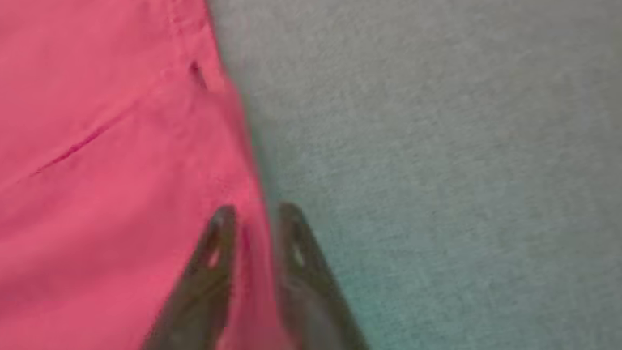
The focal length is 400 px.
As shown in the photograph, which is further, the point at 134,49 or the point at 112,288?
the point at 134,49

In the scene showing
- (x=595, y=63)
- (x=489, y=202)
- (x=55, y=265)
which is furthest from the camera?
(x=595, y=63)

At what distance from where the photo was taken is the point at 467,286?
15.3 cm

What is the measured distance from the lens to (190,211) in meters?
0.138

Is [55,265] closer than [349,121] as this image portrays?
Yes

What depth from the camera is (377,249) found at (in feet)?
0.504

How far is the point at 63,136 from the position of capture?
0.148 m

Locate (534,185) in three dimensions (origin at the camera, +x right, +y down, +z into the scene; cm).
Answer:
(8.4, 0.4, 16.4)

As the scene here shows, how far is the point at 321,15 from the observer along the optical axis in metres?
0.183

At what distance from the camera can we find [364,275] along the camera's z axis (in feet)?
0.495

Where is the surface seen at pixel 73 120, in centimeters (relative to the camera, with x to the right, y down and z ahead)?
(-9.7, -2.3, 15.1)

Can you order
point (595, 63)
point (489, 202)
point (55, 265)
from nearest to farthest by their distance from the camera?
point (55, 265)
point (489, 202)
point (595, 63)

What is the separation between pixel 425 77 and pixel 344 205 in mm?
65

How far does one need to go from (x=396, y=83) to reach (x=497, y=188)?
0.057m

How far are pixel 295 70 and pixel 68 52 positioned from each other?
0.330 feet

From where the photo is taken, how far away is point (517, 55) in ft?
0.592

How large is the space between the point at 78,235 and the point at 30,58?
0.090 meters

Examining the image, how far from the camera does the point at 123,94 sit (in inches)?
6.12

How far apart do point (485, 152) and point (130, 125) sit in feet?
0.456

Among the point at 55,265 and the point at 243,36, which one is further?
the point at 243,36

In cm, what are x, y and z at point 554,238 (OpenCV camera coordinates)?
(8.9, 2.4, 15.9)

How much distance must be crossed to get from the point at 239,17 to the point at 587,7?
153 millimetres

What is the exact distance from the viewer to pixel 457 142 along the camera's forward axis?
0.547ft
